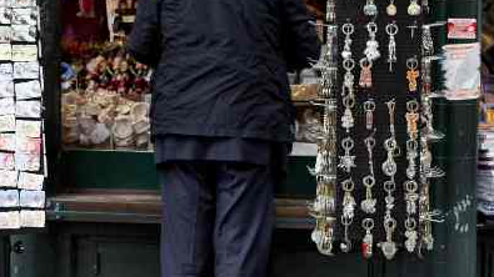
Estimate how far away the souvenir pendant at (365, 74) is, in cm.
437.9
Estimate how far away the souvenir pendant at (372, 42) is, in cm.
437.1
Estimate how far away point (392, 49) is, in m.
4.383
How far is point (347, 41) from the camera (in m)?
4.387
